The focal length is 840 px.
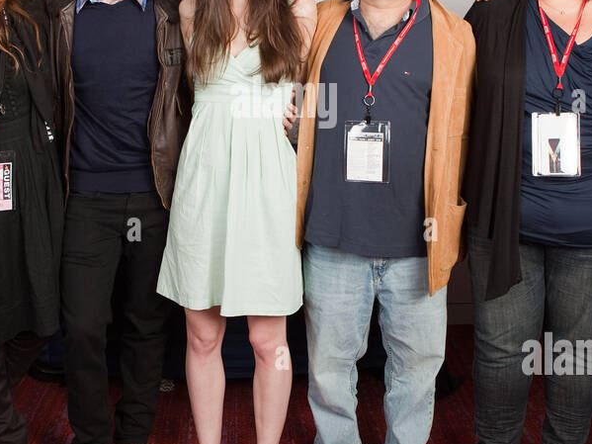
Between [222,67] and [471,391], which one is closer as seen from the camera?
[222,67]

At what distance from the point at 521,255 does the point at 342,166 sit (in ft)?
1.90

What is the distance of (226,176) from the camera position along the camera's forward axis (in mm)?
2366

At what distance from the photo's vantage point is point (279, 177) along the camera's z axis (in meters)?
2.37

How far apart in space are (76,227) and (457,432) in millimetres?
1621

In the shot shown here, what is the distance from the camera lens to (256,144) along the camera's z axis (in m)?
2.34

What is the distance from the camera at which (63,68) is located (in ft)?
7.85

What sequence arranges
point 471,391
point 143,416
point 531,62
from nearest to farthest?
point 531,62, point 143,416, point 471,391

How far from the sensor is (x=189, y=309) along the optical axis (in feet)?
8.06

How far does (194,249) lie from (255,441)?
1.03 meters

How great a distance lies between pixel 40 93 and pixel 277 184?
719 millimetres

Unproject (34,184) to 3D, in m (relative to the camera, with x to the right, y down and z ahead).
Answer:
(-0.75, -0.11, 2.39)

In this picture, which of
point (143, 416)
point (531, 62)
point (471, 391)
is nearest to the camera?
point (531, 62)

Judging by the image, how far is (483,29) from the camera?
7.80 ft

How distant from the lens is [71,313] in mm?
2524

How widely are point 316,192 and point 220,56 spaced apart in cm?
47

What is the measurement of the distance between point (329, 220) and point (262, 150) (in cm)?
28

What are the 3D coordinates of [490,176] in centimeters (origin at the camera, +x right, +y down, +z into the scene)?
(53, -13, 232)

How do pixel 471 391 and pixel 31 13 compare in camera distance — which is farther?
pixel 471 391

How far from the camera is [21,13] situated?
233 centimetres

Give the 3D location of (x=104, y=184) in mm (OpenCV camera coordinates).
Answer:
(-560, -111, 2451)

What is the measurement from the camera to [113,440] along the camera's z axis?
3008 millimetres
